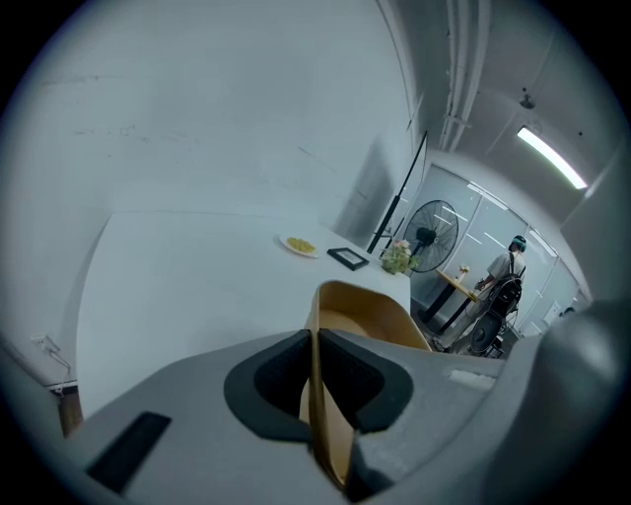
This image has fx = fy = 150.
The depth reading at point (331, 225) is 1.05 m.
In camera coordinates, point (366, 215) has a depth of 1.54 m.
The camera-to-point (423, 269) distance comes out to 1.44 m.
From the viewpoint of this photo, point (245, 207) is 0.48 m away.
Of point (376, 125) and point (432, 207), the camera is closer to point (376, 125).
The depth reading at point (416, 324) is 1.76 m.
